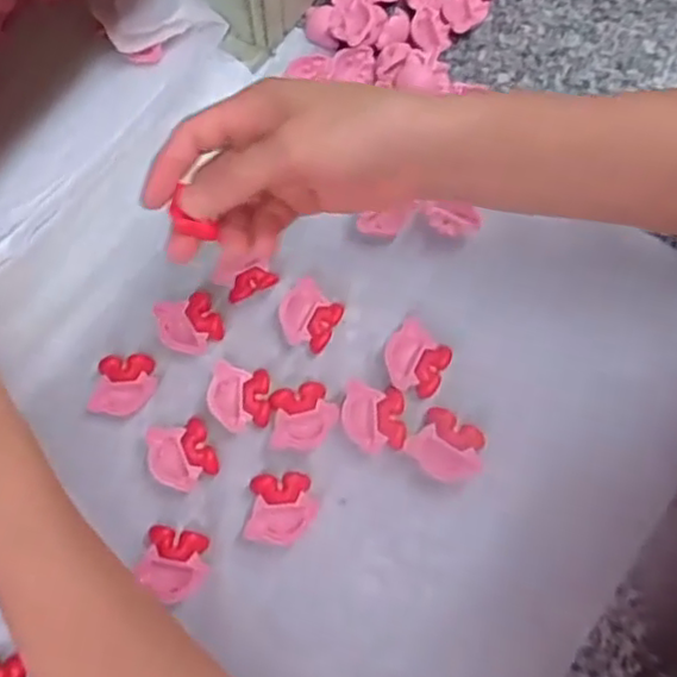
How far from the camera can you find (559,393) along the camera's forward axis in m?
0.411

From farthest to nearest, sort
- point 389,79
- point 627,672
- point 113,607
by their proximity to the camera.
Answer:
1. point 389,79
2. point 627,672
3. point 113,607

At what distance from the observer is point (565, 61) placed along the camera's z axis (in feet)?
1.528

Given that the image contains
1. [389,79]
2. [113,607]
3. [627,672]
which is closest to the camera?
[113,607]

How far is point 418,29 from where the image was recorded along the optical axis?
453 mm

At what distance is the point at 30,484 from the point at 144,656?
84 mm

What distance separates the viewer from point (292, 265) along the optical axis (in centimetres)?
41.5

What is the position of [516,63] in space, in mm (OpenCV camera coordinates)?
(117, -183, 462)

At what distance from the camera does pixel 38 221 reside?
0.397 m

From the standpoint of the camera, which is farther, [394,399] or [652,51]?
[652,51]

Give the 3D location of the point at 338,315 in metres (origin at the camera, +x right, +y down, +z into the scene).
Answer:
(-0.002, -0.015, 0.404)

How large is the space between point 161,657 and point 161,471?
10.3 cm

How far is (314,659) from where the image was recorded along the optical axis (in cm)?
37.2

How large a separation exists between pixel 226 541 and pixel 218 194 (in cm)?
18.8

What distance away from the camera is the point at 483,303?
16.34 inches

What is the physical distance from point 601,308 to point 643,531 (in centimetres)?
11.4

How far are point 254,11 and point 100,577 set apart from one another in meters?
0.320

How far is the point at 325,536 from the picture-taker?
1.279 feet

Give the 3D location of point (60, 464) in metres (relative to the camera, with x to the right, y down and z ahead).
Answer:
(-0.151, 0.067, 0.375)

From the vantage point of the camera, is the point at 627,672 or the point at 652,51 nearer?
the point at 627,672

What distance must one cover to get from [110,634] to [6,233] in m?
0.234

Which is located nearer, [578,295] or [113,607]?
[113,607]

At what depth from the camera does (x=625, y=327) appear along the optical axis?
0.416 metres
